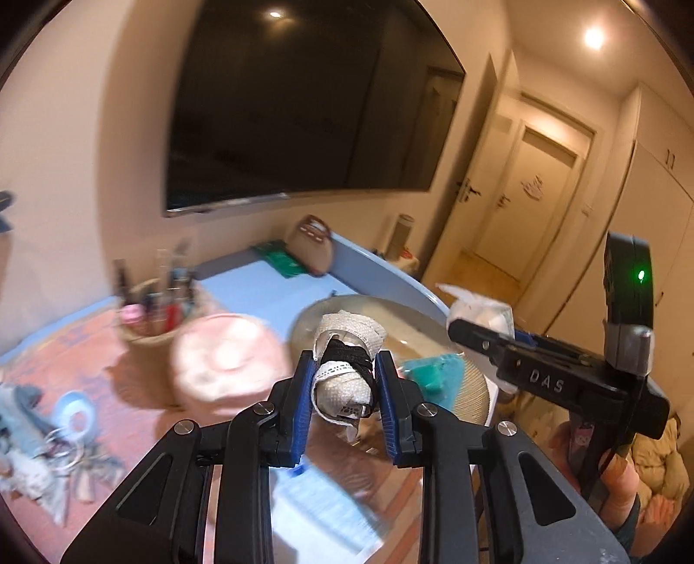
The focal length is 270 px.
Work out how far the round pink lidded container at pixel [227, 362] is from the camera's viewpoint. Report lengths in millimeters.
around 158 mm

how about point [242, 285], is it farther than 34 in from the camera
no

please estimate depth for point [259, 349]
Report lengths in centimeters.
around 17.8 cm

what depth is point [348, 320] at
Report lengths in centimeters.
around 14.4 cm

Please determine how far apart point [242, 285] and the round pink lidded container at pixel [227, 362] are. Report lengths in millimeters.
around 338 mm

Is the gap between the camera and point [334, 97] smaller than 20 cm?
no

